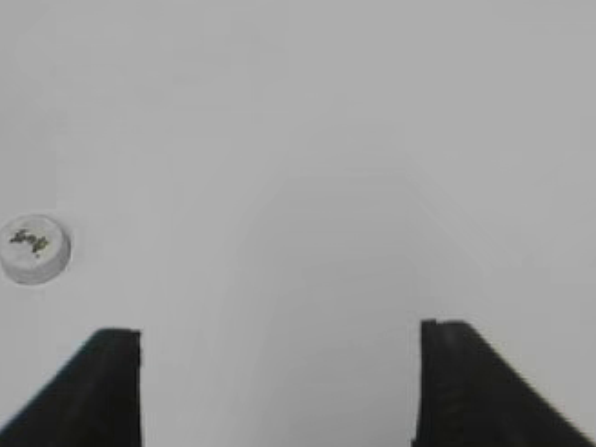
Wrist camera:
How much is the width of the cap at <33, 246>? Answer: approximately 2.9 cm
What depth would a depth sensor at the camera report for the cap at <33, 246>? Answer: approximately 38.5 cm
